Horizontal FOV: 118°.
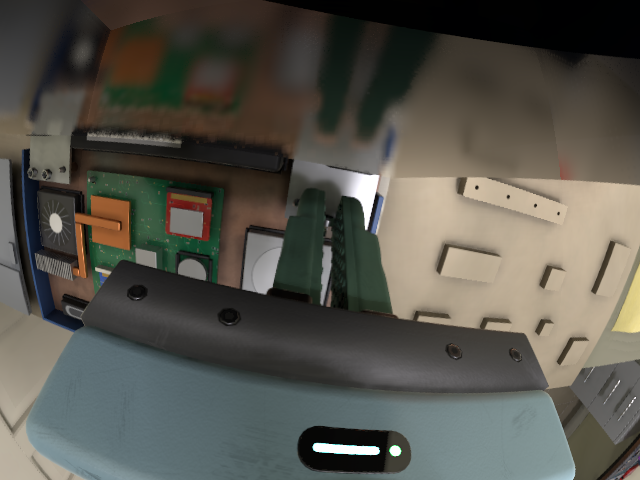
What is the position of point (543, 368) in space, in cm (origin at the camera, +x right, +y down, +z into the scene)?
(24.5, 14.1, 25.7)

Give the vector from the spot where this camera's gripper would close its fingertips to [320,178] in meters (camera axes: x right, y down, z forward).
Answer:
(-0.004, -0.019, 0.017)

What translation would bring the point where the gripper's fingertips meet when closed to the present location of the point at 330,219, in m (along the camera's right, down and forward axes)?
(0.001, 0.005, -0.003)

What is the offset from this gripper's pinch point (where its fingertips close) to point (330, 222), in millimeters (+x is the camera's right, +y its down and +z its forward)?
(1, 6, -3)

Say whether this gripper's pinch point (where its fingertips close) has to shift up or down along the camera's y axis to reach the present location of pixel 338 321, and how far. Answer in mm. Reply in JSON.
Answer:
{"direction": "down", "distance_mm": 32}

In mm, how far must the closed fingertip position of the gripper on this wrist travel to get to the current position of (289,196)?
30

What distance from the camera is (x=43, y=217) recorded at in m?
0.174

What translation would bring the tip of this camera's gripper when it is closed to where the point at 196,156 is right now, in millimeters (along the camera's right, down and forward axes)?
(-72, -31, 4)

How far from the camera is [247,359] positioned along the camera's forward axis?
0.052m

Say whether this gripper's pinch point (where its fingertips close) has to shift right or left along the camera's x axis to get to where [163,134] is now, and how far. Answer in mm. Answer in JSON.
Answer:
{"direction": "left", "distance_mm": 65}

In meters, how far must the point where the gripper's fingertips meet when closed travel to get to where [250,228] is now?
0.060

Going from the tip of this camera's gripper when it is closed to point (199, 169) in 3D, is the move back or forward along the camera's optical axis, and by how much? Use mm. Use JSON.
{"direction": "forward", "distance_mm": 26}

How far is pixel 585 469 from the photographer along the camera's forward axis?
1237mm

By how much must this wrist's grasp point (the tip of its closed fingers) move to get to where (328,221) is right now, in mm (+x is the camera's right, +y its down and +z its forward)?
(0, 6, -3)

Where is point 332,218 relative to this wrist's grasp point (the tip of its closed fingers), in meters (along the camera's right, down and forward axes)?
(0.002, 0.004, -0.002)

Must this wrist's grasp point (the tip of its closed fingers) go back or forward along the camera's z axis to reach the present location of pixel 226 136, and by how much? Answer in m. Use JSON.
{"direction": "back", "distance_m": 0.061}

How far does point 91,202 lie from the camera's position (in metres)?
0.171
